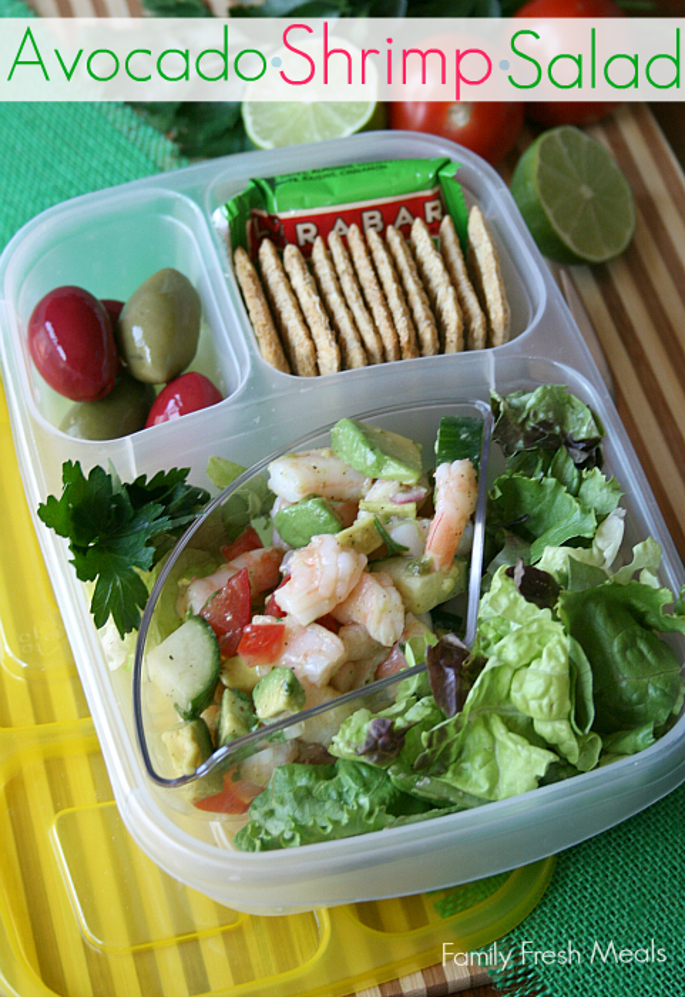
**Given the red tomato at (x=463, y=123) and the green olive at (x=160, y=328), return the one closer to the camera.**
For the red tomato at (x=463, y=123) versus the green olive at (x=160, y=328), closer to the camera is the green olive.

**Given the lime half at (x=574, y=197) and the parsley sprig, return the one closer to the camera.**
For the lime half at (x=574, y=197) versus the parsley sprig, closer to the camera is the parsley sprig.

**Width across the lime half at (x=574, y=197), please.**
Edge to edge, the lime half at (x=574, y=197) spans 5.3 centimeters.

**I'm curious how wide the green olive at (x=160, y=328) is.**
Side to side, the width of the green olive at (x=160, y=328) is about 2.7 centimeters.

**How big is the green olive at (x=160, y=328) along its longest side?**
The maximum extent of the green olive at (x=160, y=328) is roughly 3.9 centimeters.

